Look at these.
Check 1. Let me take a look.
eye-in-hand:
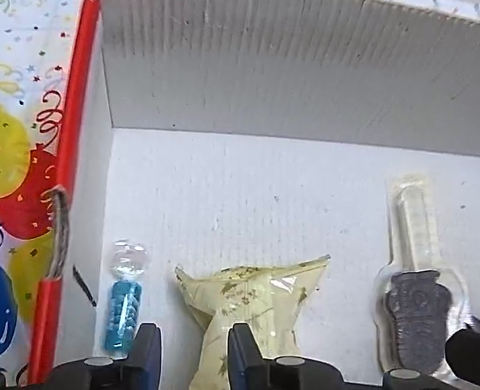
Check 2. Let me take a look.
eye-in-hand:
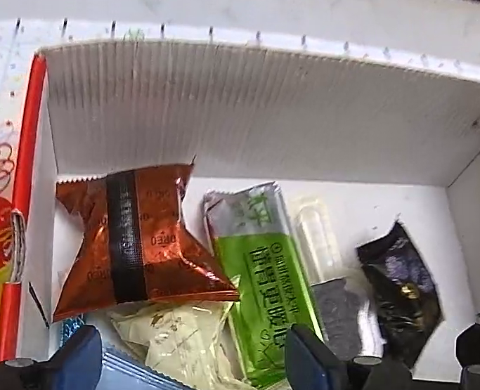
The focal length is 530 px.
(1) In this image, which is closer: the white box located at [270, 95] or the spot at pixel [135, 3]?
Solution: The white box located at [270, 95]
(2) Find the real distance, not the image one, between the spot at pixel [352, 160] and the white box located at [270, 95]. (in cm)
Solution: Approximately 8.5cm
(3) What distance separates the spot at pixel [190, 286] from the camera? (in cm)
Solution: Approximately 24.6cm
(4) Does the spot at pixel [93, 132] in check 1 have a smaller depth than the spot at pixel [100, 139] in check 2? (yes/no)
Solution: Yes
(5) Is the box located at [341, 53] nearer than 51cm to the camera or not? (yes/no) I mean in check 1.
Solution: Yes
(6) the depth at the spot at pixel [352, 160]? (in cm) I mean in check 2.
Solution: Approximately 33.3cm
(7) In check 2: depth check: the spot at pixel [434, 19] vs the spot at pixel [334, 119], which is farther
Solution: The spot at pixel [434, 19]
